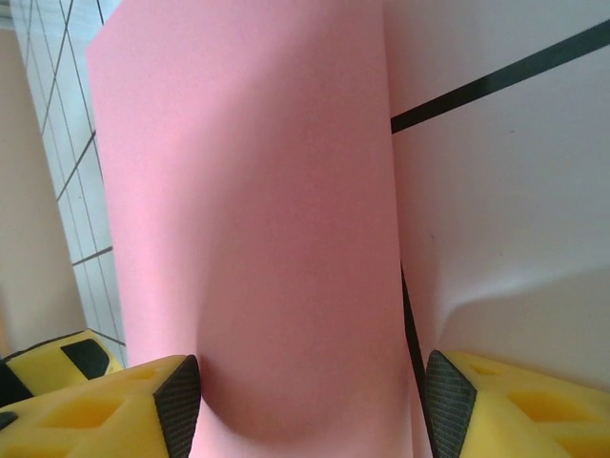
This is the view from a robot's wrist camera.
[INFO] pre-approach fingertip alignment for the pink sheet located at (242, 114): Left: 16 millimetres; up: 58 millimetres
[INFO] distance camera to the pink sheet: 87 millimetres
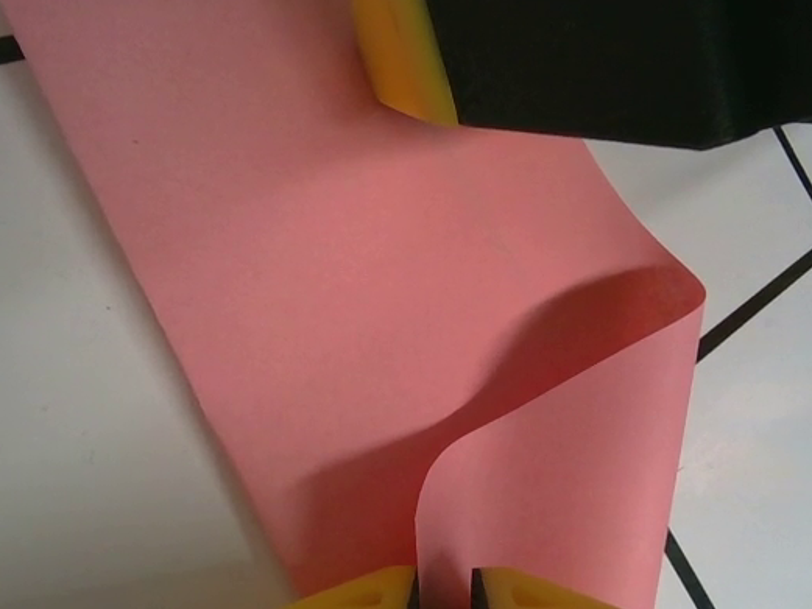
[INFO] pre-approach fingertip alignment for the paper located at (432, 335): Left: 3 millimetres; up: 30 millimetres
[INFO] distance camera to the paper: 106 millimetres
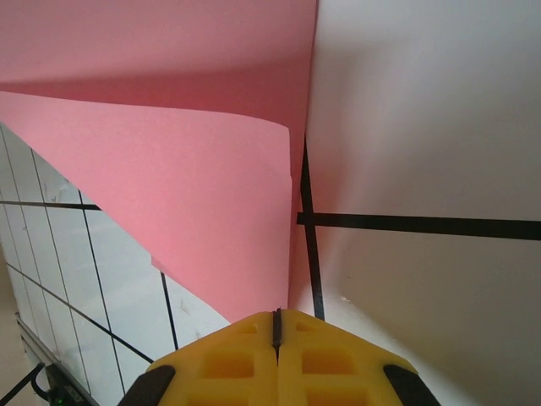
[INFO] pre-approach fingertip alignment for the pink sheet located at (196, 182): Left: 24 millimetres; up: 34 millimetres
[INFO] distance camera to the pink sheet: 101 millimetres
